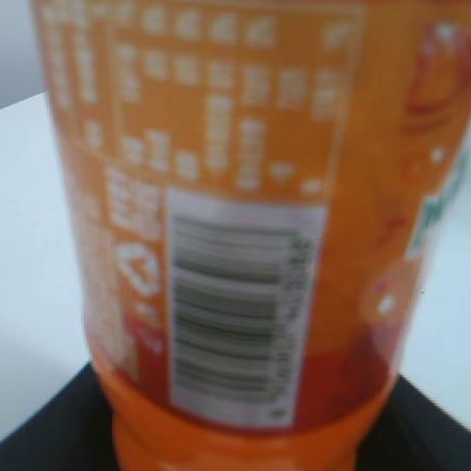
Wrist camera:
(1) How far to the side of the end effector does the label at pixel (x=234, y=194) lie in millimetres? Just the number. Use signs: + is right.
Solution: -1
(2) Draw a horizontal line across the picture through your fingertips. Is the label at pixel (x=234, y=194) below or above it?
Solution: above
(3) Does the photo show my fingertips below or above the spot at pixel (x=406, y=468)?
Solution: above
